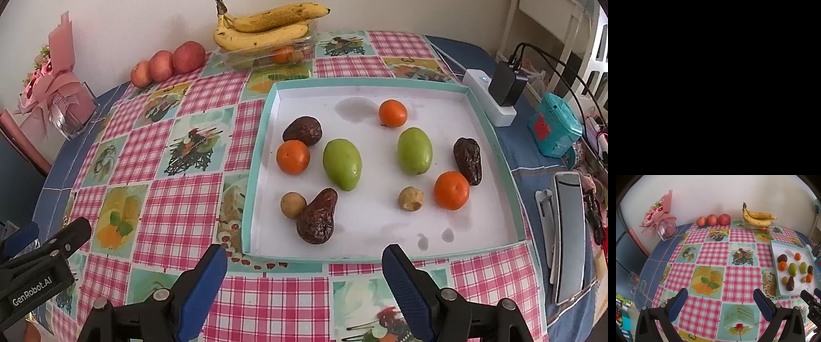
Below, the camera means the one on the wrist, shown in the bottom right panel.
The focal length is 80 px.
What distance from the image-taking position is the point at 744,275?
248mm

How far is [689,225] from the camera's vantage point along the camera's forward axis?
51.5cm

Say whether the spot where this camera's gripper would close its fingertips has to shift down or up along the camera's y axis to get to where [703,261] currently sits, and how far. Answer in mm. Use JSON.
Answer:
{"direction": "up", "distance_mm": 50}

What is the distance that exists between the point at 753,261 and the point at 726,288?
14.0cm

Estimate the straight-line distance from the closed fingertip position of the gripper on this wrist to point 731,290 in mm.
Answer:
112

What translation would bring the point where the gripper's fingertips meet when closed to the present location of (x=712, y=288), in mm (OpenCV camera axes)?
(-22, 38, 110)

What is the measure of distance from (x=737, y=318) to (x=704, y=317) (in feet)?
0.307

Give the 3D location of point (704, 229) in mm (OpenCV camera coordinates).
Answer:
(-94, -210, 429)

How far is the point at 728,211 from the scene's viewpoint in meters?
0.429

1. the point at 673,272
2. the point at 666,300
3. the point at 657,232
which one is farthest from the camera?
the point at 657,232

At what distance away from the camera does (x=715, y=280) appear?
0.254 metres

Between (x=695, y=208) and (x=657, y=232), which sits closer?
(x=657, y=232)

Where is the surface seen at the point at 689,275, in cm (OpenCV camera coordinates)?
(-11.3, 3.6, 27.9)

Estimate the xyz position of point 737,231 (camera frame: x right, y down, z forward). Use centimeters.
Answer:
(9.2, -17.8, 37.9)

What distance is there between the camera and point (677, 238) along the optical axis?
0.438 m

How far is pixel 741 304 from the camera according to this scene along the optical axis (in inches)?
7.90

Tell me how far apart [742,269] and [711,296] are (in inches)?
5.42

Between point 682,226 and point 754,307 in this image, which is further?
point 682,226

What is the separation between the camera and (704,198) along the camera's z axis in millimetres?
373

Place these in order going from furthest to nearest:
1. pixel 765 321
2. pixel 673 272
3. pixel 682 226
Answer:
pixel 682 226 → pixel 673 272 → pixel 765 321

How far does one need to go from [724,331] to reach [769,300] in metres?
0.172

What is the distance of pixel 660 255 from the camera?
37.9cm

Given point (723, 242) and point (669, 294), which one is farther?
point (723, 242)

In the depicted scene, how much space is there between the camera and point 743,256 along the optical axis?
29.0cm

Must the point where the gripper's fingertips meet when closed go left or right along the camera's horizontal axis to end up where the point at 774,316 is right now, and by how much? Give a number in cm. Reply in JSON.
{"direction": "right", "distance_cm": 5.1}

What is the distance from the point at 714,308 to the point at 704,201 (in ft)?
1.918

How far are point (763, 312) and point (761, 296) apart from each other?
0.020m
